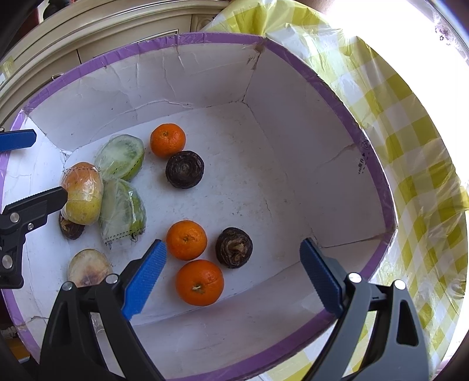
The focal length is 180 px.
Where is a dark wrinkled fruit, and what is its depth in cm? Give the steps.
Position in the image: (233, 248)
Edges: (223, 264), (243, 231)
Apparent size = sqrt((243 - 223)^2 + (264 - 231)^2) = 39 px
True size: about 3.8 cm
Depth = focal length * true size / apparent size = 180 * 3.8 / 39 = 17.5 cm
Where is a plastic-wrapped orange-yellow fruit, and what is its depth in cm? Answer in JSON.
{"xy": [82, 181], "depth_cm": 12.1}
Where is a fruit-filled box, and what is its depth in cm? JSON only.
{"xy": [279, 164], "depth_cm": 22.9}
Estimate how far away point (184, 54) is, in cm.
15.0
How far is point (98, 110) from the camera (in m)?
0.156
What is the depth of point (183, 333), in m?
0.108
